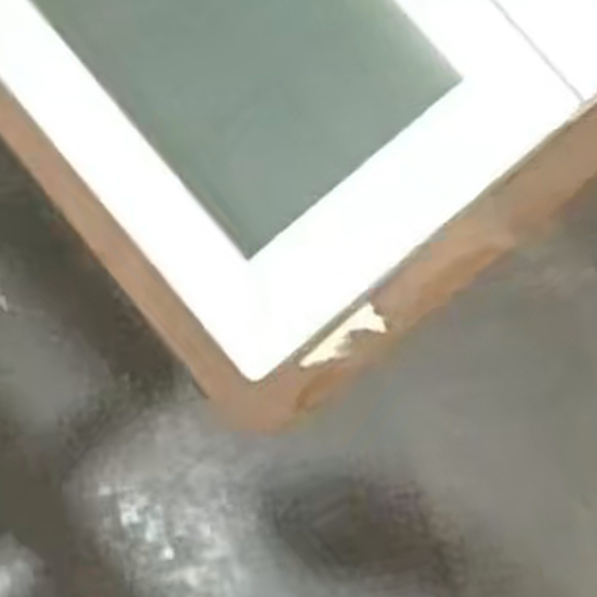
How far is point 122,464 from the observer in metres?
1.274

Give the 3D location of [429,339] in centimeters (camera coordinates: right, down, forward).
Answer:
(12.0, 3.7, 124.2)

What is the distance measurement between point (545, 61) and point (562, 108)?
0.032 metres

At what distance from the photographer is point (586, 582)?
48.85 inches

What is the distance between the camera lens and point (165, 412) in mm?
1264

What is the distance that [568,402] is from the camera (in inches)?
48.43

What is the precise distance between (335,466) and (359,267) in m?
0.416

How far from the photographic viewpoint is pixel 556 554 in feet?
4.092

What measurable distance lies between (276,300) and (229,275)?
0.113 ft

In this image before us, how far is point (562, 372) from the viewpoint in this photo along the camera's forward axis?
4.026 ft

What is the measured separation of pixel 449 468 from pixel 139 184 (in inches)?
20.22

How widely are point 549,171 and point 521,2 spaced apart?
10.57 inches

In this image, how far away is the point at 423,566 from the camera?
4.134ft

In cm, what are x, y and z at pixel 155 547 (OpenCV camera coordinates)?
(-13.3, 23.0, 126.7)

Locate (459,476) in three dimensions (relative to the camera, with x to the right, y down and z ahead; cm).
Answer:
(14.8, 16.3, 125.7)

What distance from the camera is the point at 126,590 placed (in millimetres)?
1271

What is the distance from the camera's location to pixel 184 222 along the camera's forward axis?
2.843 feet

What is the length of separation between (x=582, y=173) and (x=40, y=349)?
1.744 ft
